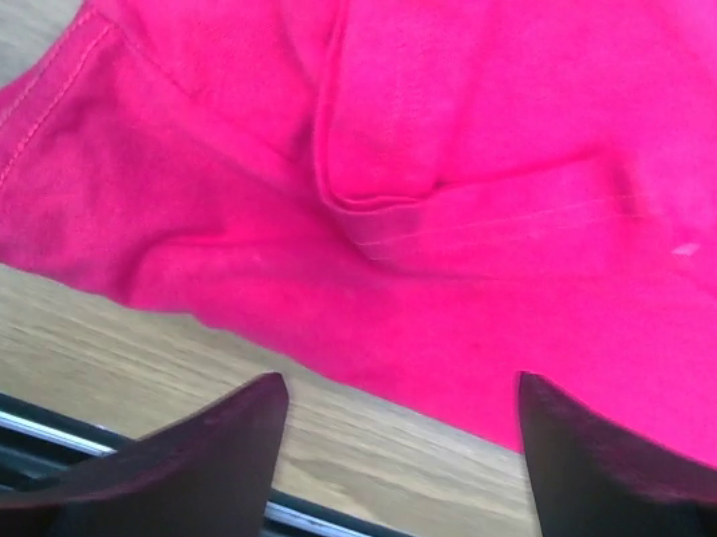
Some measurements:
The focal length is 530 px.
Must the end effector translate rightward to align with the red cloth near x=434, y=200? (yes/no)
yes

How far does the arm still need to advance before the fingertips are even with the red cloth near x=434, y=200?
About 6.4 cm along the axis.

